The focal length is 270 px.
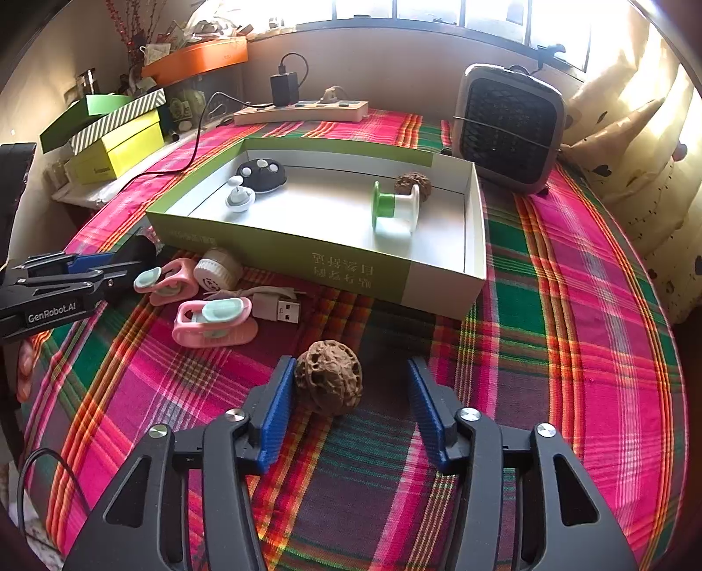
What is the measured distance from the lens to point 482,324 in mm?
141

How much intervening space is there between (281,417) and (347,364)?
34 millimetres

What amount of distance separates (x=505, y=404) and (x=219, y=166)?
11.85 inches

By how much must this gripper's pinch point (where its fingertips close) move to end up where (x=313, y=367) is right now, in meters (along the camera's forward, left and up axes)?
(-0.027, 0.015, 0.008)

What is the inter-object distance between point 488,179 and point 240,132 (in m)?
0.40

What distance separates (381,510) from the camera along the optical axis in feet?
0.28

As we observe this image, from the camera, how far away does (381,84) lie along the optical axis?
0.45 meters

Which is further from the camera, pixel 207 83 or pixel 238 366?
pixel 207 83

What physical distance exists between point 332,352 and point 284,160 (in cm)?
23.1

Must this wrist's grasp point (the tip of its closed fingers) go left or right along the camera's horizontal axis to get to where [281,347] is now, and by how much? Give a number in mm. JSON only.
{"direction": "left", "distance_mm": 36}

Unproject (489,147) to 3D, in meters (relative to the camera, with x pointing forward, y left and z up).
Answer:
(0.219, -0.144, 0.150)

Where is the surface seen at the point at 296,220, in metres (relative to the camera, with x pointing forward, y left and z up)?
(0.198, 0.040, 0.056)

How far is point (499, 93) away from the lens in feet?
0.57

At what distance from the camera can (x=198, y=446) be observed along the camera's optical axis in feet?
0.21

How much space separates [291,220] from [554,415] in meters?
0.22

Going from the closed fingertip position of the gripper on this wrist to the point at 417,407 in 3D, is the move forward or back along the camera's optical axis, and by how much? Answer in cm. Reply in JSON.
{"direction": "back", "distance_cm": 3.3}

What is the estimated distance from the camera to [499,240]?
0.19m

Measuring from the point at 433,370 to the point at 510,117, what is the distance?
0.25 metres

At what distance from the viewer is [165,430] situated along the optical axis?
0.204 ft

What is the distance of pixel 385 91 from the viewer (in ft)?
1.50

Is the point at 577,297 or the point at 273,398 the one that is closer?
the point at 273,398

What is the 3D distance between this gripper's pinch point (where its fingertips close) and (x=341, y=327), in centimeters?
2.4

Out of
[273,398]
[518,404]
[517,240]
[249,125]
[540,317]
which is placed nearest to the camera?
[273,398]

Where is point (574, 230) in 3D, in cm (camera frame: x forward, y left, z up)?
(20.7, -24.1, 6.9)

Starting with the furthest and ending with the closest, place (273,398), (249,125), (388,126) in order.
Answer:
(249,125), (388,126), (273,398)

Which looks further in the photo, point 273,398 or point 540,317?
point 540,317

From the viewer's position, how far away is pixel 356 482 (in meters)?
0.09
